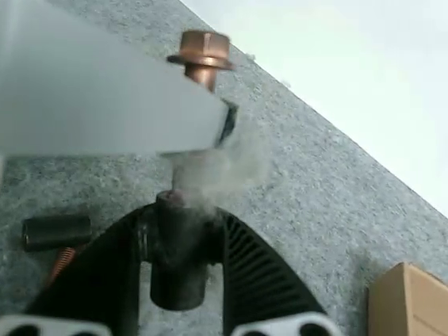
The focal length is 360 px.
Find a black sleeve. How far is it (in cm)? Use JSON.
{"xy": [176, 273], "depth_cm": 10.6}
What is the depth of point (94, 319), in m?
0.075
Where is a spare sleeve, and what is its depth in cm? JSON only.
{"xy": [55, 233], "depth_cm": 19.5}
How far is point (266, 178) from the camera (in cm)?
32.7
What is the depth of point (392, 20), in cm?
39.0
